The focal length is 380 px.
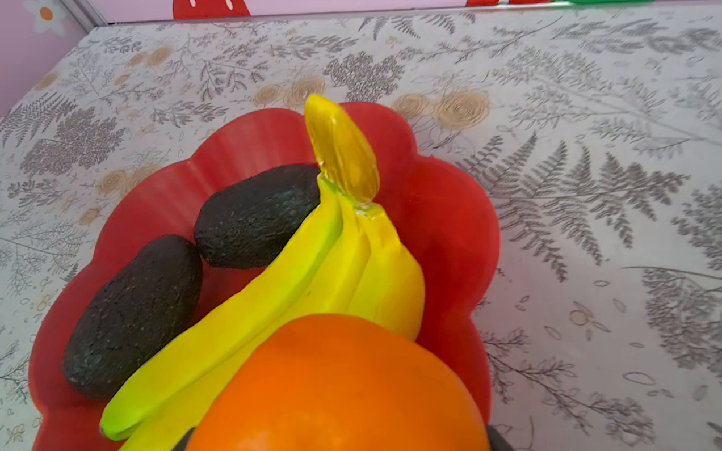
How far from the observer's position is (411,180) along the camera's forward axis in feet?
0.687

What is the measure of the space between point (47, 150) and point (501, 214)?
1.662 ft

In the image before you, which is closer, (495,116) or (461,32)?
(495,116)

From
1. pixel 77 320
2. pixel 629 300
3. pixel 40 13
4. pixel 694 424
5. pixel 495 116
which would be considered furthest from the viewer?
pixel 40 13

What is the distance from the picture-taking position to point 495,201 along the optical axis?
0.784 ft

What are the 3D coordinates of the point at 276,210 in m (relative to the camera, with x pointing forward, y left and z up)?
(0.222, 0.050, 0.008)

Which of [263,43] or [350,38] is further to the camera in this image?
[263,43]

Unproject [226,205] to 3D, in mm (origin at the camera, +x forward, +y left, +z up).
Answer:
(228, 82, 11)

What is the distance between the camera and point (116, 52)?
0.530 m

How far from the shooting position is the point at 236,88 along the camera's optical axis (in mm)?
393

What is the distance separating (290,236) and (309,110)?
0.316 feet

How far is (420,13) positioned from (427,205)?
249 mm

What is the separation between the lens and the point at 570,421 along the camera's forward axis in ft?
0.557

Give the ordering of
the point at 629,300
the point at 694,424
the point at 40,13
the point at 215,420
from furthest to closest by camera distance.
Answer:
the point at 40,13 → the point at 629,300 → the point at 694,424 → the point at 215,420

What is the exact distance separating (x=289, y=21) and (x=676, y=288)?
417 mm

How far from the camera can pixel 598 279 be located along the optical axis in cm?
19.9

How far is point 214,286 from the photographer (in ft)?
0.827

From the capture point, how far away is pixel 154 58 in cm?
48.7

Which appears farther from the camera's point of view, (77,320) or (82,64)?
(82,64)

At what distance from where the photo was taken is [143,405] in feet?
0.574

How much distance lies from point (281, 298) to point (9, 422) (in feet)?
0.734

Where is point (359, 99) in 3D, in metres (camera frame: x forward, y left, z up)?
(0.328, 0.002, 0.101)

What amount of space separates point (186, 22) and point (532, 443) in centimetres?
58.5
